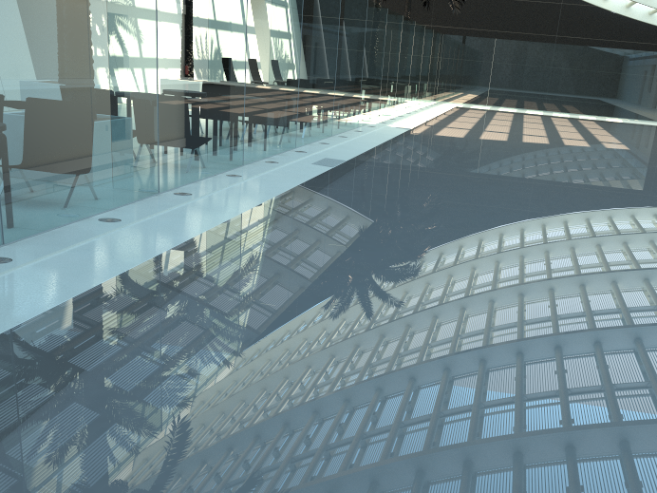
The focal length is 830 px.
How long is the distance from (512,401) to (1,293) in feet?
10.4

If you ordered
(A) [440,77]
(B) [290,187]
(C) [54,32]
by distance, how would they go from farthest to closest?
(A) [440,77] → (B) [290,187] → (C) [54,32]

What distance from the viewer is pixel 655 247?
8.47 meters

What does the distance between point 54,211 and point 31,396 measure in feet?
11.4

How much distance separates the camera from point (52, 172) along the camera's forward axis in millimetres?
6905

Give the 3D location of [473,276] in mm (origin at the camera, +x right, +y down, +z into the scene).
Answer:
(1150, 241, 6631)

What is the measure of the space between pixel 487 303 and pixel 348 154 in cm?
896

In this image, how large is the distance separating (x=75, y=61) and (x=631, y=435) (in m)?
5.39

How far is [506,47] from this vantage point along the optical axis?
36.4 metres

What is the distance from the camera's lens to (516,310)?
18.9 ft

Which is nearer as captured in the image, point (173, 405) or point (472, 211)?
point (173, 405)

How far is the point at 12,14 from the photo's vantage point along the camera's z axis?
6288 millimetres

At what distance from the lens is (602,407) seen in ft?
13.3

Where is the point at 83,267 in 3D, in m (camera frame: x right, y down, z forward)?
(-1.73, 0.16, 5.97)

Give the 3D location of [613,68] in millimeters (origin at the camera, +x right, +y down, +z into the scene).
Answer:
(11672, -7103, 35559)

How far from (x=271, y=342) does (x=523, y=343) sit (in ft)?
5.11

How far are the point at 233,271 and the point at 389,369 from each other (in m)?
2.15

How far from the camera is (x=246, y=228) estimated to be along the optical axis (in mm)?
7829

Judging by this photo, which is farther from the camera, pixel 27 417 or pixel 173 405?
pixel 173 405

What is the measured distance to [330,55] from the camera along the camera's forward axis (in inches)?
642

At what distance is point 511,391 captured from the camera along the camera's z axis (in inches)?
165

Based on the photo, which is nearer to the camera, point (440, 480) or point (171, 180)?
point (440, 480)

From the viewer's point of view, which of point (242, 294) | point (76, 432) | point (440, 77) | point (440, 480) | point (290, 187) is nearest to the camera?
point (440, 480)
